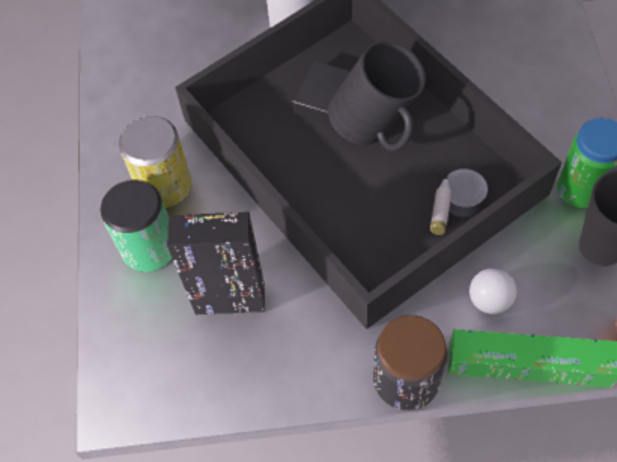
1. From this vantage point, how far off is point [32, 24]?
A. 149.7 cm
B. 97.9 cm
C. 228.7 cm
C
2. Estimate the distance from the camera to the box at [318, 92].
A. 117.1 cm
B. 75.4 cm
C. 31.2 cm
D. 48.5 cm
A
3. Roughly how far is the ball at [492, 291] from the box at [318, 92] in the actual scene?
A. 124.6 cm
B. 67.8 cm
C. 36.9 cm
C
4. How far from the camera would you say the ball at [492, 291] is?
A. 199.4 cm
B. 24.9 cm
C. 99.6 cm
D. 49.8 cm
C
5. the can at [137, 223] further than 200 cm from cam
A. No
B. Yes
A
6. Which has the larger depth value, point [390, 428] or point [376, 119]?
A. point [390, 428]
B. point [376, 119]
A
